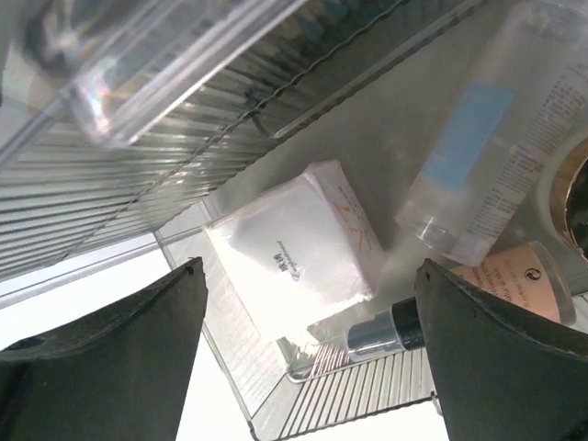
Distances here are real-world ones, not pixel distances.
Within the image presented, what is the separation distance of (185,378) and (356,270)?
7.0 cm

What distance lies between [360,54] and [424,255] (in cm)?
12.5

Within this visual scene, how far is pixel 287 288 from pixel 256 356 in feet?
0.293

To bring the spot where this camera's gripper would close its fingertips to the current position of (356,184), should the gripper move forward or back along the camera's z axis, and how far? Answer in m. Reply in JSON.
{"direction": "forward", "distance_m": 0.049}

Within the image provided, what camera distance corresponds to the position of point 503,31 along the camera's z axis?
0.146 meters

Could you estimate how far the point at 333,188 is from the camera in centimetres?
16.4

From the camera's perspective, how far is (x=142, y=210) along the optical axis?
0.129 metres

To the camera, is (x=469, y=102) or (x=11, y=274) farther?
(x=469, y=102)

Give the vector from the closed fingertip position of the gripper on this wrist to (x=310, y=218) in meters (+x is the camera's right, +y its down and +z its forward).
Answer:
(0.000, -0.018, 0.002)

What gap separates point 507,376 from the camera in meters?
0.078

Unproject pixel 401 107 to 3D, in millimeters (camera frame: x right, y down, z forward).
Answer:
(51, -53, 186)

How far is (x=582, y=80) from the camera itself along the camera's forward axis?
13.3cm

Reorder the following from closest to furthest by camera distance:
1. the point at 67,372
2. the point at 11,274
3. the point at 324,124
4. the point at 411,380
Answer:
1. the point at 67,372
2. the point at 11,274
3. the point at 411,380
4. the point at 324,124

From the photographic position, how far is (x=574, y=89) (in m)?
0.133

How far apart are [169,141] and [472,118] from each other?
0.359 feet

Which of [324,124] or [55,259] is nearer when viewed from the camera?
[55,259]

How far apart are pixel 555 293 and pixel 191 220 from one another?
0.597ft

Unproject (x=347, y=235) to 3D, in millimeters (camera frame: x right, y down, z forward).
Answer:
(21, 6, 152)

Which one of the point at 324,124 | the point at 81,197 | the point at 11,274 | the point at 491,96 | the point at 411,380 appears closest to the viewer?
the point at 81,197

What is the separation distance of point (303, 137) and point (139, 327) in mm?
135

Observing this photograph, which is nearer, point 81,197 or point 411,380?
point 81,197

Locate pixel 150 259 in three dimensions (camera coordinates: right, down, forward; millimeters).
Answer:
(-87, 24, 245)

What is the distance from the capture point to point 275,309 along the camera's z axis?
0.537 ft

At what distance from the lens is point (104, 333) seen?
8.3cm

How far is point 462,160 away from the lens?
0.142m

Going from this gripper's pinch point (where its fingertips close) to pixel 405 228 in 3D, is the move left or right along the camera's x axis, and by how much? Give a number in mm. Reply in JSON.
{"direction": "right", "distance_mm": 39}

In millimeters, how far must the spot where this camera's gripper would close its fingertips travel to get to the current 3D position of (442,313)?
51
